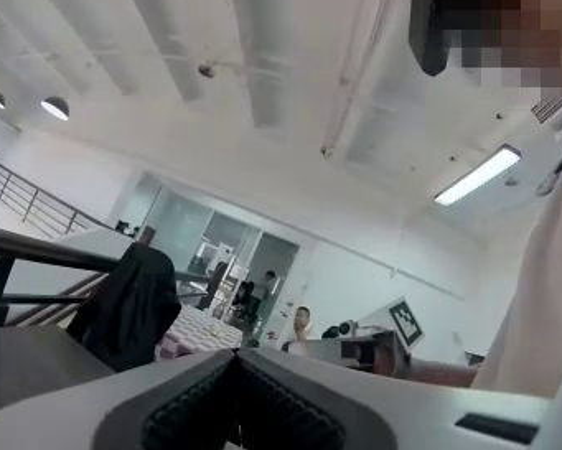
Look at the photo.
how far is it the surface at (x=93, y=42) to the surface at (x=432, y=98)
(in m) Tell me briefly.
It comes to 4.7 m.
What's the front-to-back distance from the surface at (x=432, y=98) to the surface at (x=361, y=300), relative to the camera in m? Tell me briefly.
Looks like 1.2 m.
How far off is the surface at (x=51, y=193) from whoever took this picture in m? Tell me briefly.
I'd estimate 3.7 m.
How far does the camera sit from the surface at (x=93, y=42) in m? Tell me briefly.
Its depth is about 2.7 m.
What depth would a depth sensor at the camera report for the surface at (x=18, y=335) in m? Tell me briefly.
The depth is 0.5 m.
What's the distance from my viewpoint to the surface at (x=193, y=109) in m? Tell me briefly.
Around 4.1 m.
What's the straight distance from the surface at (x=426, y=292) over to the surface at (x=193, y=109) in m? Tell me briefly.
It comes to 4.8 m.
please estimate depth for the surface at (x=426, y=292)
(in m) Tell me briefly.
3.4 m from the camera.
